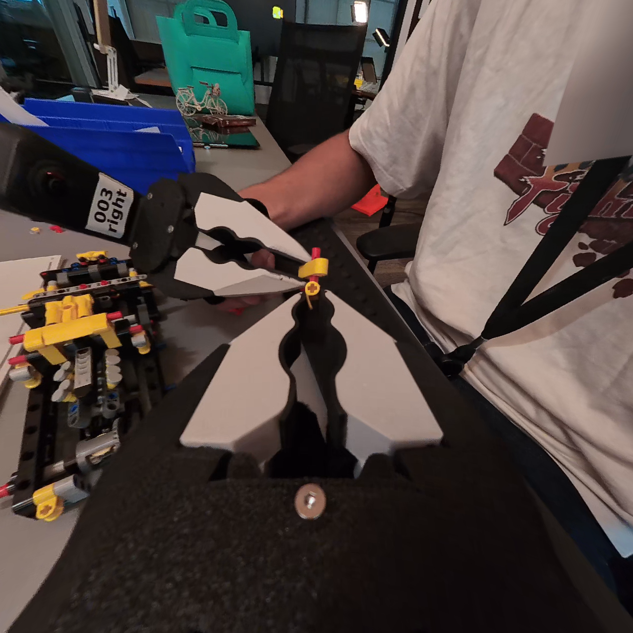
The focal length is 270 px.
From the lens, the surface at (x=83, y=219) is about 6.9 inches away.
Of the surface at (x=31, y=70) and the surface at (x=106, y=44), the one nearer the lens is the surface at (x=106, y=44).
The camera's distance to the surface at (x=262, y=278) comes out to 6.2 inches.
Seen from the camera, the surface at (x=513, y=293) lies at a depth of 8.6 inches.
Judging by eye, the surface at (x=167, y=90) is 81.5 inches from the camera.
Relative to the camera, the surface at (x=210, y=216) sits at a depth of 7.1 inches.
